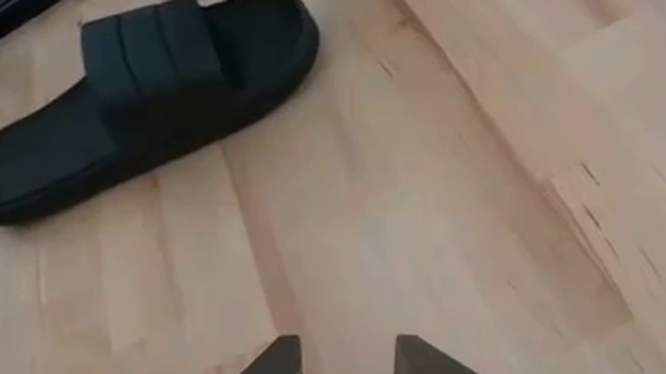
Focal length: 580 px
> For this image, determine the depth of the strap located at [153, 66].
329 mm
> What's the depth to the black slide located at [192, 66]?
327 mm
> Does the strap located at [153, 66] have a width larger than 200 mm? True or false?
false
